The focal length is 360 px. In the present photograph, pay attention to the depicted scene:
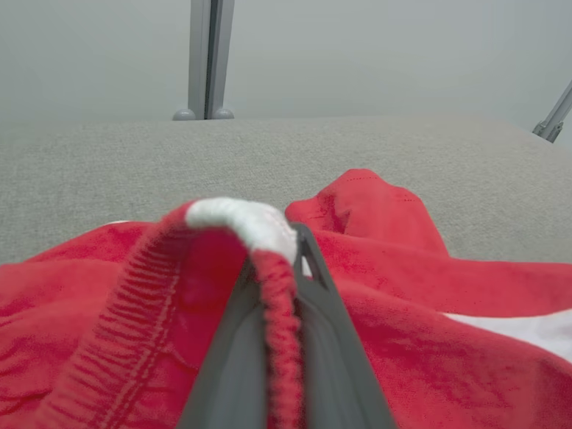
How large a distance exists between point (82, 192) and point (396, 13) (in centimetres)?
64.5

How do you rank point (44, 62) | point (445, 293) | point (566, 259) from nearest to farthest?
point (445, 293) < point (566, 259) < point (44, 62)

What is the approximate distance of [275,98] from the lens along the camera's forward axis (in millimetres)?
672

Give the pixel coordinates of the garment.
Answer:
(486, 369)

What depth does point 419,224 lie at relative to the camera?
0.22 m

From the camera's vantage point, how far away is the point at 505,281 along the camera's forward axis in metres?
0.18

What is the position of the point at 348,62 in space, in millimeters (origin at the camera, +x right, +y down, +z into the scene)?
(119, -290, 676)

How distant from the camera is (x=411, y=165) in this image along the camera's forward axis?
1.032 feet

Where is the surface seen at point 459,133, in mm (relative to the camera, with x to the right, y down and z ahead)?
(199, -93, 407)

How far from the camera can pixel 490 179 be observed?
0.33 metres

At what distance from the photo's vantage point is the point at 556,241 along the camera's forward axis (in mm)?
267

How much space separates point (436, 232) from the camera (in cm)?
22.5

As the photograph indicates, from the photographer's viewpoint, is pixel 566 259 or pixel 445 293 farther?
pixel 566 259

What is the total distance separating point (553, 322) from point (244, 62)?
568mm

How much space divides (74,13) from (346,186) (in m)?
0.47

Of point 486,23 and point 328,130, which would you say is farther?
point 486,23

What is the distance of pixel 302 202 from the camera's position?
0.752 feet

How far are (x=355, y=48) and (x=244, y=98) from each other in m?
0.23
